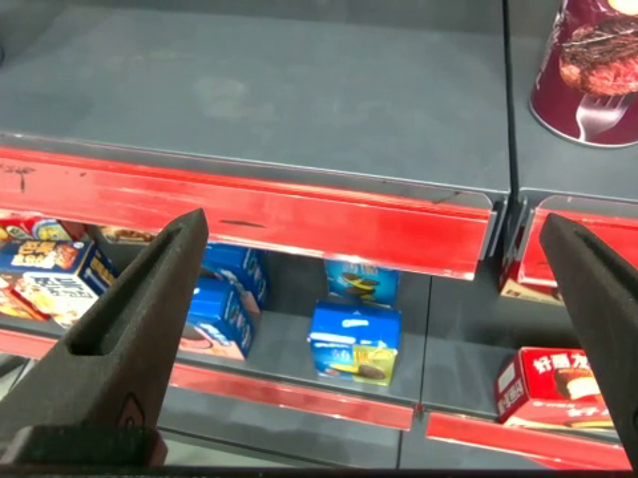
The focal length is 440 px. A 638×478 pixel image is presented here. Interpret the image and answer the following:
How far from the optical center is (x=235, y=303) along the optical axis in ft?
1.876

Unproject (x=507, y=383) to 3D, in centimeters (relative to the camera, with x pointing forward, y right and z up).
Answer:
(49.6, 22.2, -17.0)

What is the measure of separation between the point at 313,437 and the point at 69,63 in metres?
0.942

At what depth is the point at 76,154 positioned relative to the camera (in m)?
0.254

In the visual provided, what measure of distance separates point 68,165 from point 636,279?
0.267 m

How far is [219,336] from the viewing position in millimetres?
567

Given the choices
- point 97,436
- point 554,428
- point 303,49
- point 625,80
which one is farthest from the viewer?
point 554,428

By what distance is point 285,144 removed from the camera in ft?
0.770

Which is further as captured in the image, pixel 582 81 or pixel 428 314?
pixel 428 314

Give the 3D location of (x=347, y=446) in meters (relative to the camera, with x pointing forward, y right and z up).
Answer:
(0.983, 0.066, -0.475)

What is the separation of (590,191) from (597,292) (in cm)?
12.9

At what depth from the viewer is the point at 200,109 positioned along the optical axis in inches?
10.17

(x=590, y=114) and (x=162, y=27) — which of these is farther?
(x=162, y=27)

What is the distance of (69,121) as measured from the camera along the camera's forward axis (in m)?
0.263

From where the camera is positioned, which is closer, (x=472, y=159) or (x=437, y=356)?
(x=472, y=159)

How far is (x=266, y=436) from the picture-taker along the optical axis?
1.056 meters

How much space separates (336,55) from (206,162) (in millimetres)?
113

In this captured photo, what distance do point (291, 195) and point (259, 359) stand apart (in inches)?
16.99

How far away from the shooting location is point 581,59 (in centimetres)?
18.7

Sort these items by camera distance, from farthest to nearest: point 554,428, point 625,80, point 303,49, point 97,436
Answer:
point 554,428, point 303,49, point 625,80, point 97,436

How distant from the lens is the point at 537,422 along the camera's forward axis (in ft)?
1.591

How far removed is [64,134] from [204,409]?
38.85 inches

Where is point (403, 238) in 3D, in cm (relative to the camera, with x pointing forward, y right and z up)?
(22.0, 4.3, 0.0)
